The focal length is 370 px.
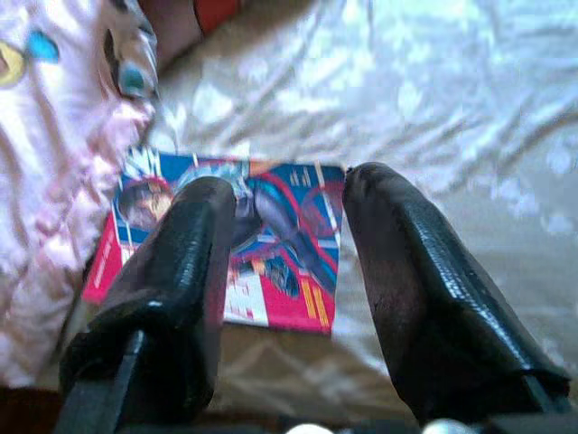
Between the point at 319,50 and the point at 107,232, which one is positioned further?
the point at 319,50

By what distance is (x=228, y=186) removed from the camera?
0.299 feet

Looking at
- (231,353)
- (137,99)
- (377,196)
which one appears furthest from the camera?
(137,99)

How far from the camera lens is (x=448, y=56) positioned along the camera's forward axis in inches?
15.72

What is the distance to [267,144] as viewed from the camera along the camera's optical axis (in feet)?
1.19

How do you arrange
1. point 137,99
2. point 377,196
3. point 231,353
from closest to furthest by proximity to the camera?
point 377,196 < point 231,353 < point 137,99

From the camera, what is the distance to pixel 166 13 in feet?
1.27

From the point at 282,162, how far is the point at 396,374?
277 mm

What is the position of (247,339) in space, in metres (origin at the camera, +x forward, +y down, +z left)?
(0.296, 0.104, 0.031)

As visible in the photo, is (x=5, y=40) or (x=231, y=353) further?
(x=5, y=40)

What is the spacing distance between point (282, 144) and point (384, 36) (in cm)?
19.3

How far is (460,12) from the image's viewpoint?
0.43m

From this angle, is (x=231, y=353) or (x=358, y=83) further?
(x=358, y=83)

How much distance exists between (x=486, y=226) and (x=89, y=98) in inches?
15.79

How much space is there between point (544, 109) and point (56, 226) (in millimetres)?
484

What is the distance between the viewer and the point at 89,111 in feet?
1.17

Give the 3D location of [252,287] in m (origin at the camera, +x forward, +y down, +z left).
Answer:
(0.298, 0.061, 0.027)

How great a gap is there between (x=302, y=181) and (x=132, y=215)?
0.516ft

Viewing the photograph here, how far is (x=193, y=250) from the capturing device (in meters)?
0.06

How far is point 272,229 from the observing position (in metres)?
0.31

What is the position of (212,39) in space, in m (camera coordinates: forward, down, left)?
(0.423, -0.208, 0.086)

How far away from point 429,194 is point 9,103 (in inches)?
16.12

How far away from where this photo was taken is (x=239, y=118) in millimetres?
375
